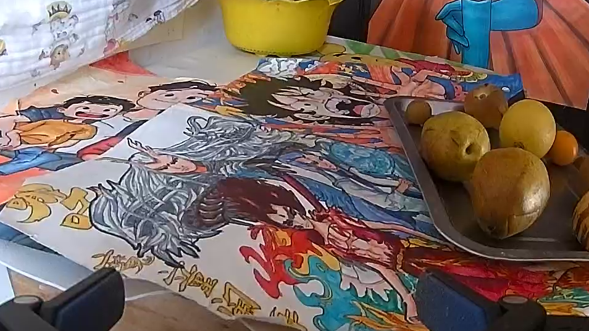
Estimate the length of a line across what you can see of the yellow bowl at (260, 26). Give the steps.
True span: about 16.7 cm
Edge pixels: (223, 22), (328, 26)
Apparent span = sqrt((328 - 223)^2 + (26 - 22)^2) = 105 px
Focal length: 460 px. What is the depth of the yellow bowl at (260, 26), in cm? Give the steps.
Distance = focal length * true span / apparent span = 460 * 16.7 / 105 = 73.2 cm
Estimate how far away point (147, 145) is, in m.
0.355
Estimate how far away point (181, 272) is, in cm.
18.9
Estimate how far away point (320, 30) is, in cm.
70.8
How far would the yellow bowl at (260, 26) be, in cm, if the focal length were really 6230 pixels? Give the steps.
Distance = focal length * true span / apparent span = 6230 * 16.7 / 105 = 990.9 cm
